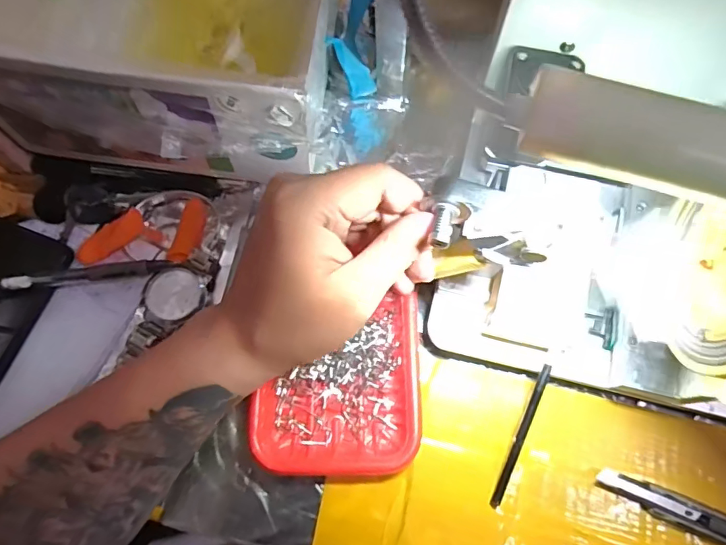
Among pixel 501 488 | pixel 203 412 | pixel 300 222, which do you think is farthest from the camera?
pixel 501 488

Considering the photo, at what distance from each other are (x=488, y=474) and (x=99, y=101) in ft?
1.063

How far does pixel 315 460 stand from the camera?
0.297m

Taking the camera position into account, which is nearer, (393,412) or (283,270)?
(283,270)

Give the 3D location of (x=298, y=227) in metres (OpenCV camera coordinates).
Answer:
(-0.028, -0.020, 0.212)

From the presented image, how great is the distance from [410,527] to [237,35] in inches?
13.71

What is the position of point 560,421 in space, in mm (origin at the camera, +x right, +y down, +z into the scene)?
(128, 97, 315)

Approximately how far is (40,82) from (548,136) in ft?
0.926

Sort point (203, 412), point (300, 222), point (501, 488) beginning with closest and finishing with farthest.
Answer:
point (300, 222), point (203, 412), point (501, 488)

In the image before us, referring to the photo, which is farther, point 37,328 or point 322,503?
point 37,328

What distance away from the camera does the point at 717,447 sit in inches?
12.41

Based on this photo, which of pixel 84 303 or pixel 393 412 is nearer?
pixel 393 412

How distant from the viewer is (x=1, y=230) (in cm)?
37.5

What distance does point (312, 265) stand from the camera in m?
0.216

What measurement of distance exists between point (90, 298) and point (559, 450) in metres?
0.338

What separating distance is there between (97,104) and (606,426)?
0.371m

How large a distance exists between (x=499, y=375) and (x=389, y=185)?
0.166 metres

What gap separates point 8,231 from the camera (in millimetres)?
382

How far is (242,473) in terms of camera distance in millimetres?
306

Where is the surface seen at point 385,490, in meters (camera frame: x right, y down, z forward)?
(0.014, 0.135, 0.300)

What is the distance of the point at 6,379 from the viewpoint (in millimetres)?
336

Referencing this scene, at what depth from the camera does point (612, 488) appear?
29.3cm

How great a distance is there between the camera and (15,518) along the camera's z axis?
242 millimetres
